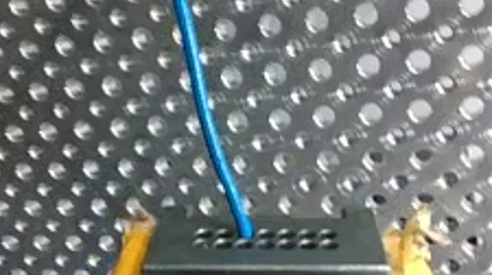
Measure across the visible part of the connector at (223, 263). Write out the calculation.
Physical size: about 4.5 cm
Edge pixels: (136, 266), (385, 260)
Size in pixels = sqrt((385 - 136)^2 + (266 - 260)^2) = 249 px
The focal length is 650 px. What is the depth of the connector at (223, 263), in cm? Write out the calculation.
Depth = focal length * physical size / size in pixels = 650 * 4.5 / 249 = 11.7 cm
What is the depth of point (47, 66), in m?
0.314
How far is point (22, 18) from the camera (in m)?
0.308
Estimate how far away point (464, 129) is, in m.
0.266
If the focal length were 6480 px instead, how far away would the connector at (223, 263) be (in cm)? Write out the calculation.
Depth = focal length * physical size / size in pixels = 6480 * 4.5 / 249 = 117.1 cm
